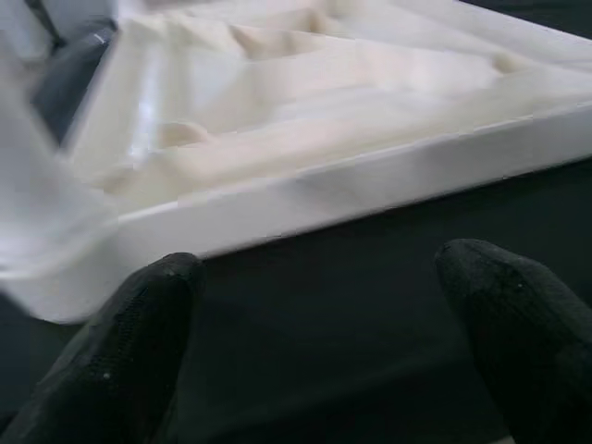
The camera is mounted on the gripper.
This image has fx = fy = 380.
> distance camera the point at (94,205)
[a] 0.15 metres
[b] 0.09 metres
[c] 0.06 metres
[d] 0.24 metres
a
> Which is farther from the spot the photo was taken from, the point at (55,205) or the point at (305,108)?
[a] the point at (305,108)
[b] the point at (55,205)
a
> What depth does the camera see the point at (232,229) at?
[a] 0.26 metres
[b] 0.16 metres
b
